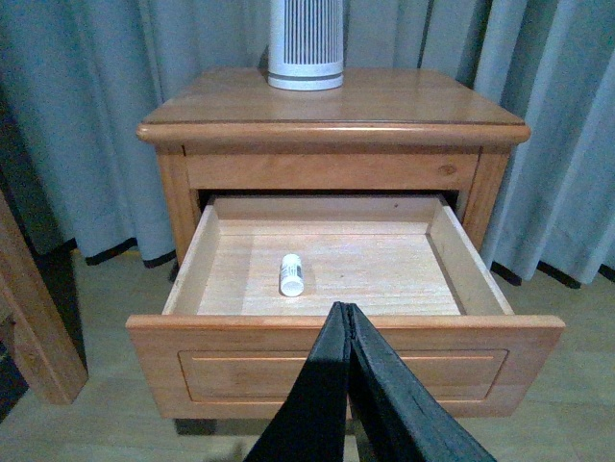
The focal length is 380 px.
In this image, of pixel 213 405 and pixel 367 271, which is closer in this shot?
pixel 213 405

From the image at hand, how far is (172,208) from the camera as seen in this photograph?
528 mm

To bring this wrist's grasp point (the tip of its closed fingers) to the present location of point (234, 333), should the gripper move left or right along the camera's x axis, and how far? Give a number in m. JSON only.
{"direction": "left", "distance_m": 0.070}

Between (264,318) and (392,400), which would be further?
(264,318)

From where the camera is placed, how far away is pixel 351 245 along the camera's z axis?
0.586 meters

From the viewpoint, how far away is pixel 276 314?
471 millimetres

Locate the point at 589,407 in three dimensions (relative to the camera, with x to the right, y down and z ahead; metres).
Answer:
(0.509, 0.308, 0.686)

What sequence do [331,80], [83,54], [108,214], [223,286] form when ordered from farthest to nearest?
[108,214], [83,54], [331,80], [223,286]

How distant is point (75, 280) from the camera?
0.959 metres

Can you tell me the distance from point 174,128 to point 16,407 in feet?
1.949

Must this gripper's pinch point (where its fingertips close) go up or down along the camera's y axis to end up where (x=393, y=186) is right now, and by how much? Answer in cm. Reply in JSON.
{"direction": "up", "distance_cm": 9.0}

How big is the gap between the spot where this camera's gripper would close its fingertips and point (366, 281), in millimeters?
426

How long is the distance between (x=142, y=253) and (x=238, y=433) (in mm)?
527

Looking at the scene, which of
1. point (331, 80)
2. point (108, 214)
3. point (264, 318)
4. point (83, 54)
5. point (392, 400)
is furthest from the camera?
point (108, 214)

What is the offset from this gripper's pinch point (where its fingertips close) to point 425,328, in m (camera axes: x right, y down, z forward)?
(0.092, 0.057, 0.225)

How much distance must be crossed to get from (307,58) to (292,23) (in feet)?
0.176

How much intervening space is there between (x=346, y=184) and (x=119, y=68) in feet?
1.807

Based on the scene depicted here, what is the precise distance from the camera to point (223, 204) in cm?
58.1

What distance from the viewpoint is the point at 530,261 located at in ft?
3.058

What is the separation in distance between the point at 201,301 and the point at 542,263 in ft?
3.092

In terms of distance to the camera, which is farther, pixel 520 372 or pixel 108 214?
pixel 108 214

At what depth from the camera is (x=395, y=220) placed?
23.73 inches

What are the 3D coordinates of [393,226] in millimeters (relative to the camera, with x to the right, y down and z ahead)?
(136, -16, 606)

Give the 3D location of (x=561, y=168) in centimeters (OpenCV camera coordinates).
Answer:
(54.7, -14.5, 81.7)

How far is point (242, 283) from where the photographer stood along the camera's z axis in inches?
20.32

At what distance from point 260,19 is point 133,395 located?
75.4cm

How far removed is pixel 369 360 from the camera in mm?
77
